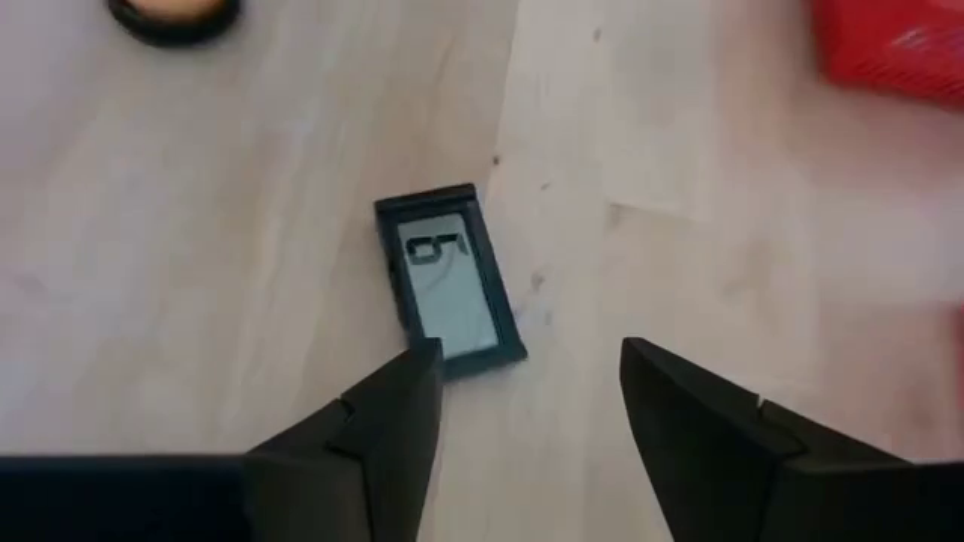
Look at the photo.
Q1. What lateral correction lines the TCP up with the small black digital timer @ (449,282)?
A: left: 0.022 m
B: right: 0.022 m
A1. A

Q2. How far off is the small black digital timer @ (449,282) from whoever took this picture?
A: 0.694 m
B: 1.448 m
C: 0.332 m
D: 0.159 m
A2. D

